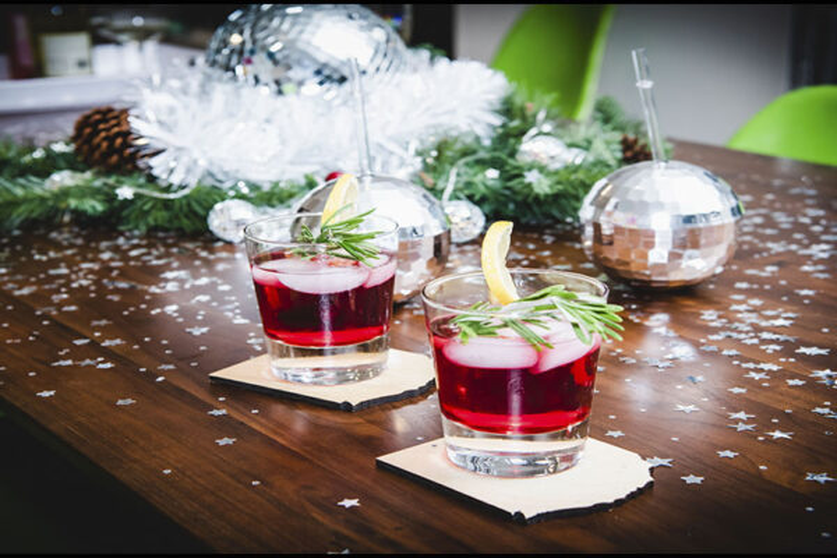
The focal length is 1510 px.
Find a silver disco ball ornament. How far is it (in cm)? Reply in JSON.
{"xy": [660, 223], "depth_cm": 98.3}
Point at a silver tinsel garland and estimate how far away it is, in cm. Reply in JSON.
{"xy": [308, 123], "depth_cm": 125.0}
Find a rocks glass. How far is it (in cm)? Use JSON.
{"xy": [511, 380], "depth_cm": 72.0}
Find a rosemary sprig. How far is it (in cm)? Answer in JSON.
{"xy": [539, 315], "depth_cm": 71.2}
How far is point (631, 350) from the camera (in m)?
0.90
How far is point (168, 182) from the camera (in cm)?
121.3
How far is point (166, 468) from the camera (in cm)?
75.5
